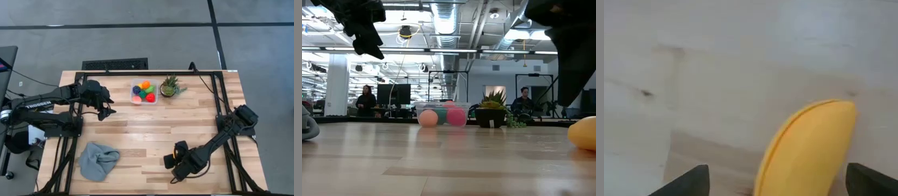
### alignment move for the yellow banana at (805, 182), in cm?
1.3 right, then 1.0 down

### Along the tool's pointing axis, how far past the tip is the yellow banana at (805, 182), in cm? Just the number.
0.7

